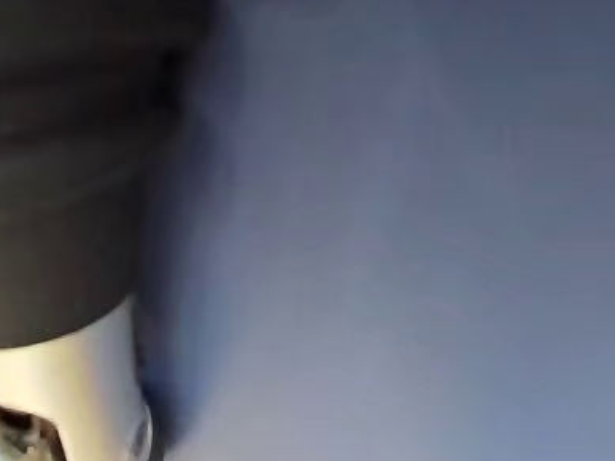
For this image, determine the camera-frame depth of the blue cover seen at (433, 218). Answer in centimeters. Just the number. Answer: 8.4
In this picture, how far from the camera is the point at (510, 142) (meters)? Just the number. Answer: 0.080
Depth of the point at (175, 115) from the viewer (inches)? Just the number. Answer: 3.2
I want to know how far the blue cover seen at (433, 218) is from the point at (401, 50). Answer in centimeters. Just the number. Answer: 2.7
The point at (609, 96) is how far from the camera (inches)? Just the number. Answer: 3.0
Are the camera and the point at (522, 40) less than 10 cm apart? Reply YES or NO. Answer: YES
